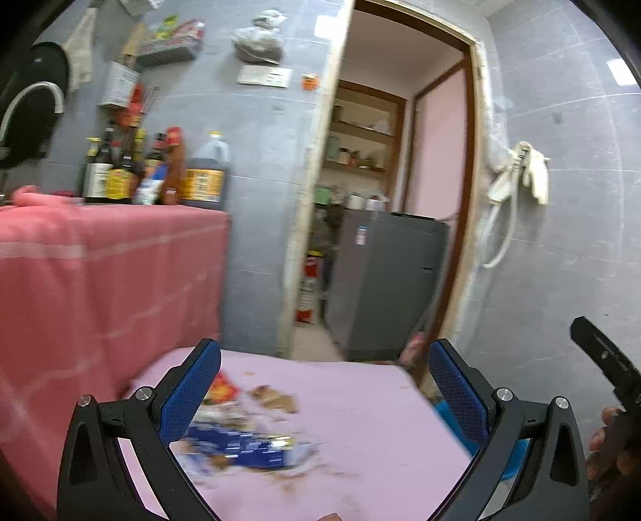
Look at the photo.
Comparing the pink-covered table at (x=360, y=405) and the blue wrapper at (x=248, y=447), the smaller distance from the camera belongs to the blue wrapper.
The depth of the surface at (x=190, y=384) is 0.076 m.
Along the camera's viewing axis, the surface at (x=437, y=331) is 1.029 m out.
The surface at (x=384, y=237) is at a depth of 1.193 m.
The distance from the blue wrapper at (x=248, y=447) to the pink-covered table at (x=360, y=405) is 0.188 m.
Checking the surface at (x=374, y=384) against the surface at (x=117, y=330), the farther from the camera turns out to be the surface at (x=374, y=384).
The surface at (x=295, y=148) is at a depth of 0.713 m.
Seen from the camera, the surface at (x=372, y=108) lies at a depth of 1.939 m.
